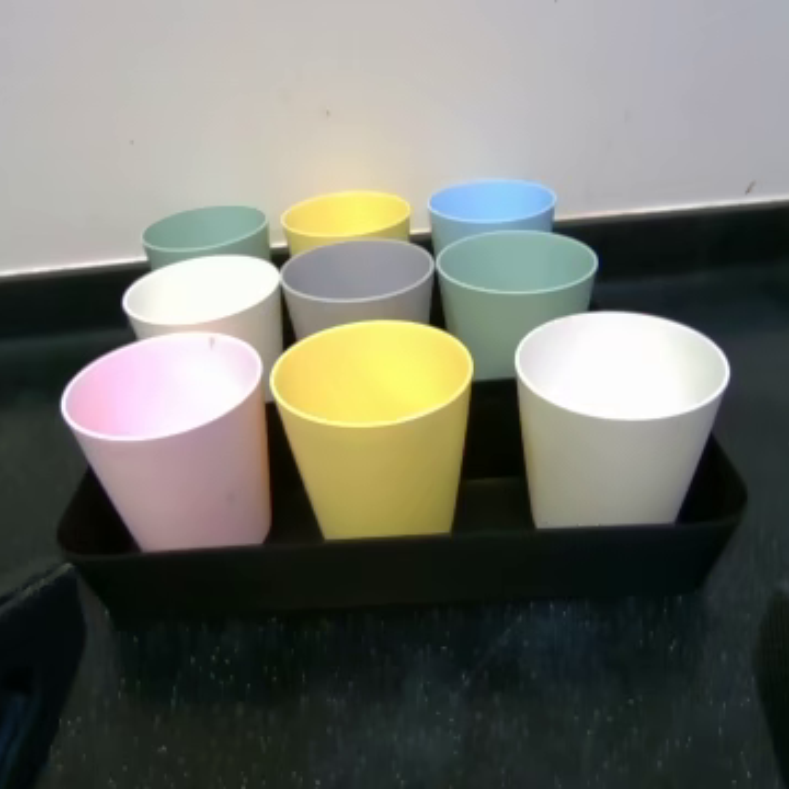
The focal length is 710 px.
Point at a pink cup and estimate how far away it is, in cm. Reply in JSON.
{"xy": [161, 404], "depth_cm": 31.2}
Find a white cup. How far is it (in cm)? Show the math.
Pixel: (623, 373)
Edges: (620, 313), (627, 524)
Apparent span = sqrt((627 - 620)^2 + (524 - 313)^2) = 211 px
Actual span ≈ 8.3 cm
Distance from the camera = focal length * actual span / apparent span = 710 * 8.3 / 211 = 27.9 cm
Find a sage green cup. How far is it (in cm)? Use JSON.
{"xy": [516, 272], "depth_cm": 37.1}
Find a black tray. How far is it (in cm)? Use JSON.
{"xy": [500, 559], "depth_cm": 26.7}
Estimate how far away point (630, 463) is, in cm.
24.5
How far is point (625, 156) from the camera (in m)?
0.466
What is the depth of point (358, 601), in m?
0.281
